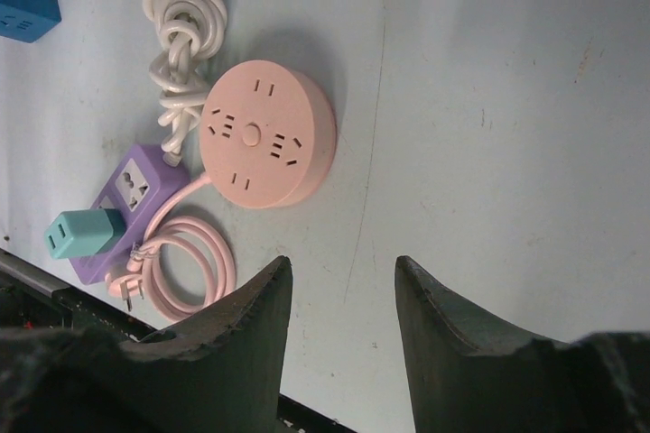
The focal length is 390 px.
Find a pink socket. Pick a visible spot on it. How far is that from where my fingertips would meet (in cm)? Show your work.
Where the fingertips would meet: at (341, 264), depth ≈ 14.9 cm
Pink socket: at (267, 126), depth ≈ 26.0 cm
Forward = object depth - fingertip depth = 26.0 - 14.9 = 11.1 cm
Right of the fingertips ≈ -5.0 cm
Down from the fingertips ≈ -7.8 cm
Distance = √(forward² + right² + down²) = √(11.1² + (-5.0)² + (-7.8)²) = 14.5 cm
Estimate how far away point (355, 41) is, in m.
0.256
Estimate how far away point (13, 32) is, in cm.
39.8
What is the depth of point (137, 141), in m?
0.363
